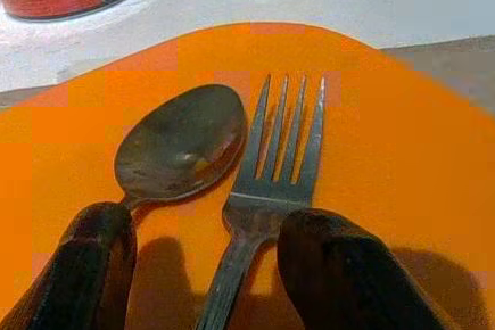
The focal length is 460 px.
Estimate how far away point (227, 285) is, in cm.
11.0
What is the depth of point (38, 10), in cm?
29.0
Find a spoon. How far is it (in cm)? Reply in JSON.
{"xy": [180, 143], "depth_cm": 14.1}
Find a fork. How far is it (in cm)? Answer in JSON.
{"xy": [270, 175], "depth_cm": 13.6}
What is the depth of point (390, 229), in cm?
11.7
